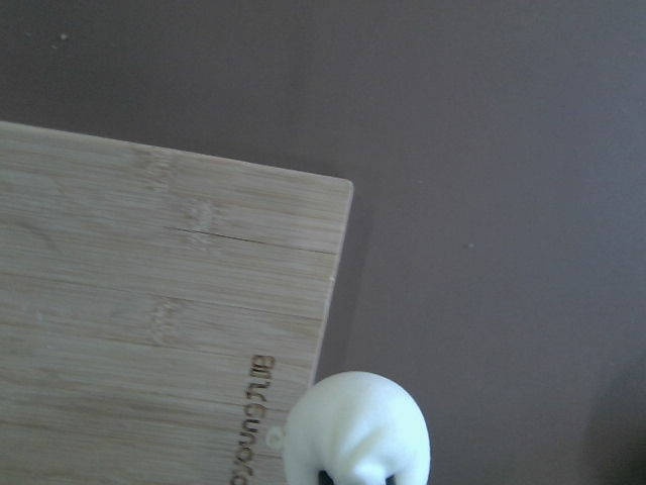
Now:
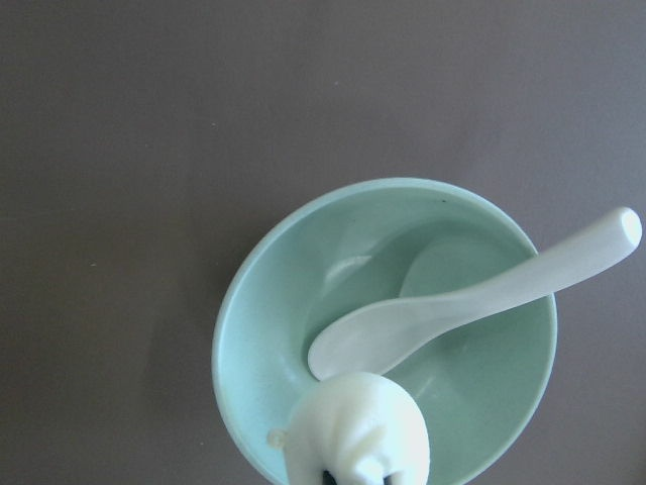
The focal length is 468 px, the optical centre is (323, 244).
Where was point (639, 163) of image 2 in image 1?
out of view
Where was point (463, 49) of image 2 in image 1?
out of view
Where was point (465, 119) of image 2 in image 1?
out of view
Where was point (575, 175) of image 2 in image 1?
out of view
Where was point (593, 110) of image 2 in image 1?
out of view
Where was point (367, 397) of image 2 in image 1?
moved
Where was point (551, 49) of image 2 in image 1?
out of view
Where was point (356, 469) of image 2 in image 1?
moved
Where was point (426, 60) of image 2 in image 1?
out of view
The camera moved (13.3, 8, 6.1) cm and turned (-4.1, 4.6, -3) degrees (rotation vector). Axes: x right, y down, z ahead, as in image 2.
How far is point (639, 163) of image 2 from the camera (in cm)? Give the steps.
Same point in image 1: out of view, so can't triangulate
Depth by eye ≈ 23.5 cm
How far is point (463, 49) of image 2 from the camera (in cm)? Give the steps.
Same point in image 1: out of view, so can't triangulate
Depth by eye ≈ 21.1 cm
